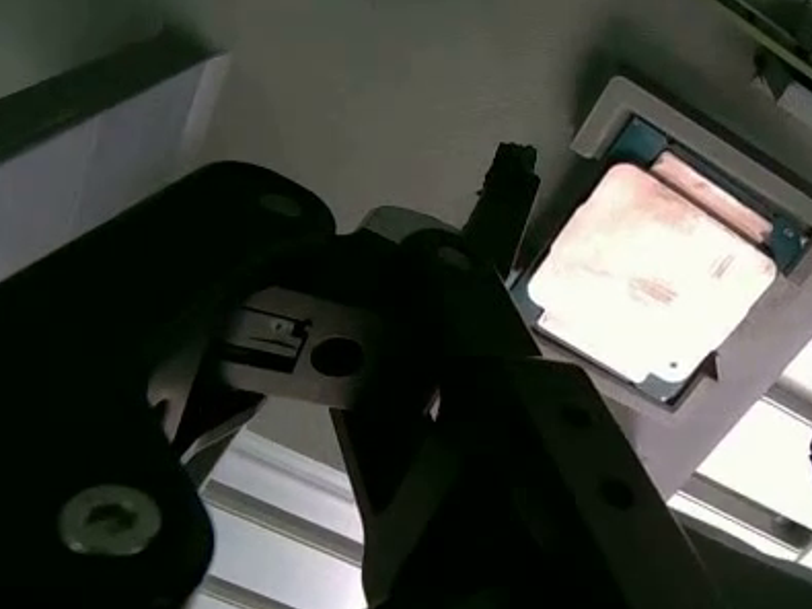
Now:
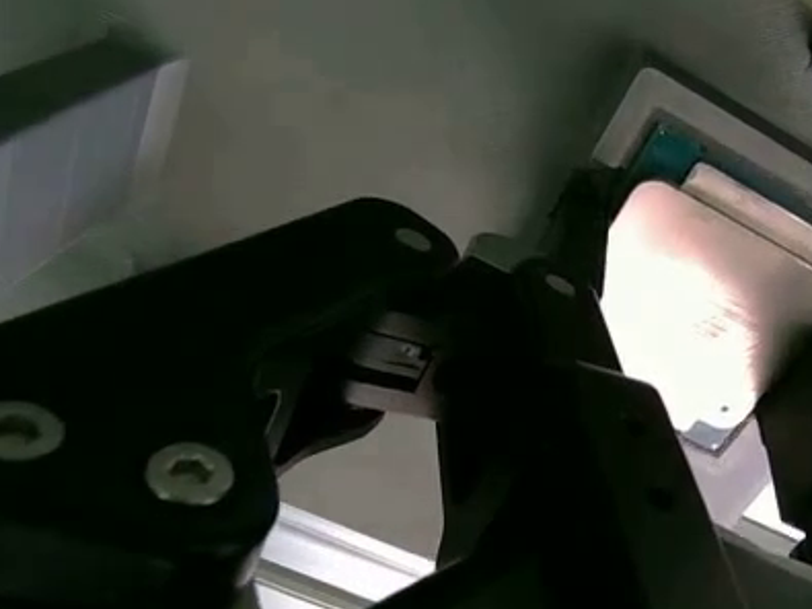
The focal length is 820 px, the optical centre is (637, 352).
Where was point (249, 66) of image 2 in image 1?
[282, 64]
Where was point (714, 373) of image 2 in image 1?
[665, 333]
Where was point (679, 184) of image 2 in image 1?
[647, 168]
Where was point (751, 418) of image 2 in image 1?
[702, 378]
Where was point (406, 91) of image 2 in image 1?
[414, 90]
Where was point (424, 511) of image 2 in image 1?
hidden
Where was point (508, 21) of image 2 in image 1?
[503, 34]
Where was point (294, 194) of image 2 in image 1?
[315, 174]
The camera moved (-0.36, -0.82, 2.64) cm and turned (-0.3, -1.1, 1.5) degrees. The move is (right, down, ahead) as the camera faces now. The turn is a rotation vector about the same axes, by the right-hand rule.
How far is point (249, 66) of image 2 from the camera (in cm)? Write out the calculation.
In image 1: (282, 64)
Lens distortion: small
Without the rotation = (282, 64) rotated by (0.3, 1.1, -1.5) degrees = (293, 71)
Shift in x = 293 - 249 = 44 px
Pixels from centre = 293 - 637 = -344 px
Depth = (focal length * move right - pixels from centre * move ahead) / shift = (820 * (-0.36) - (-344) * 2.64) / 44 = (-295.2 - (-908.16)) / 44 = 612.96 / 44 = 13.9 cm
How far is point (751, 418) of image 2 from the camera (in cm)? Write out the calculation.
In image 1: (702, 378)
Lens distortion: small
Without the rotation = (702, 378) rotated by (0.3, 1.1, -1.5) degrees = (718, 372)
Shift in y = 372 - 418 = -46 px
Pixels from centre = 372 - 352 = 20 px
Depth = (focal length * move down - pixels from centre * move ahead) / shift = (820 * (-0.82) - 20 * 2.64) / (-46) = (-672.4 - 52.8) / (-46) = -725.2 / (-46) = 15.8 cm
